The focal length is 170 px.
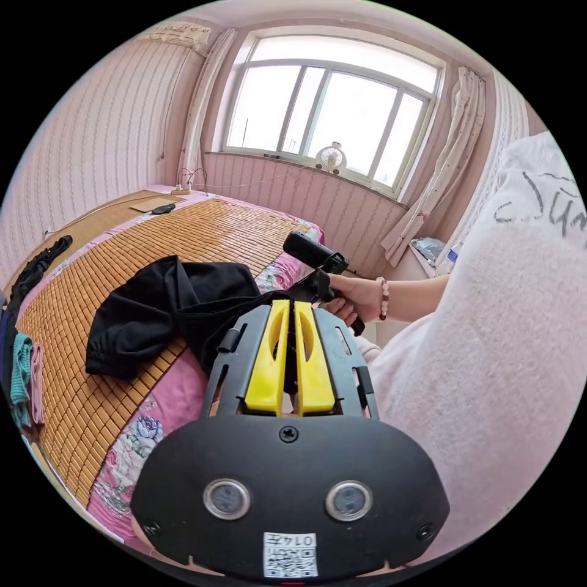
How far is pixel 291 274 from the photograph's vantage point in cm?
73.9

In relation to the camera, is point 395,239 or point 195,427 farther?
point 395,239

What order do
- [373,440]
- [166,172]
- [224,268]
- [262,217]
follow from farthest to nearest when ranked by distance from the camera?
[166,172] → [262,217] → [224,268] → [373,440]

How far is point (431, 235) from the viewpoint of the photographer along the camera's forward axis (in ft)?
4.291

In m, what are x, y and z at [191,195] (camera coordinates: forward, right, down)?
(1.224, -0.956, -0.947)

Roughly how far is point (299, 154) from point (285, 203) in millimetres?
602

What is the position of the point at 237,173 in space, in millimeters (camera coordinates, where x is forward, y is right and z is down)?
(1651, -695, -1495)

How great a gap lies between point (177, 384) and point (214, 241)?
2.148 ft

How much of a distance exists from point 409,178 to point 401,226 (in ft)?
1.720

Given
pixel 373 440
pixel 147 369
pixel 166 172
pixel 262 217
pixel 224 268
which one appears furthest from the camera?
pixel 166 172

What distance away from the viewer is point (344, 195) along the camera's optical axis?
1495 mm

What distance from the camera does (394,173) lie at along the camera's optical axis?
1356 millimetres

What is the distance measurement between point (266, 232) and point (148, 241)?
0.636m

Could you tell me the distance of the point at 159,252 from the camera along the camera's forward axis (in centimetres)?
58.7

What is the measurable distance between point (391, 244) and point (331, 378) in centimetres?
181.4

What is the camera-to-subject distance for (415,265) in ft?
3.847

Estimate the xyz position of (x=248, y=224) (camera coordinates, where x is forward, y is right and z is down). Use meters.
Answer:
(0.951, -0.284, -0.447)

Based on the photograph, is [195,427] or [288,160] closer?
[195,427]

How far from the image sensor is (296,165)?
144.8 centimetres

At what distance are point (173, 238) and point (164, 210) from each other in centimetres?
47.8

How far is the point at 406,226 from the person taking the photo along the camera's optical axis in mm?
1293

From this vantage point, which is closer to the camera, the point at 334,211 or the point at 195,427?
the point at 195,427

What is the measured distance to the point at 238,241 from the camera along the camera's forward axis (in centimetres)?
78.0
